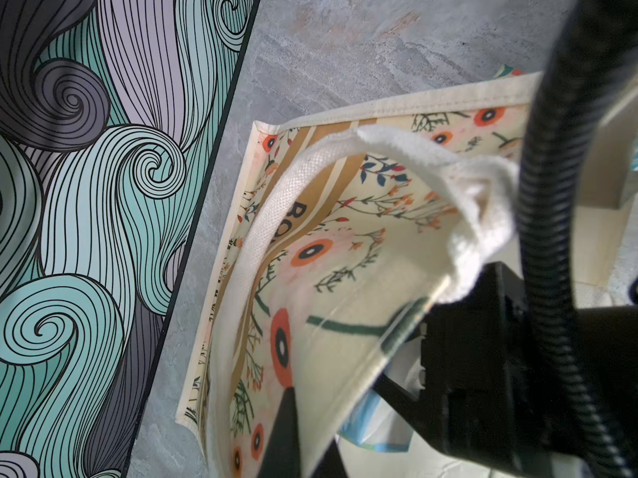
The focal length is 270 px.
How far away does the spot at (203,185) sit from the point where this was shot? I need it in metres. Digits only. 0.545
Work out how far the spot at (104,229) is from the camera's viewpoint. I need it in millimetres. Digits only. 421
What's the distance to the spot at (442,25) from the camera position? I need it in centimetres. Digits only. 38.2
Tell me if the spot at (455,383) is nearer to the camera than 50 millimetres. No
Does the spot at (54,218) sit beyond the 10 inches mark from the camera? Yes
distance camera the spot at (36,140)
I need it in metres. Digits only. 0.330
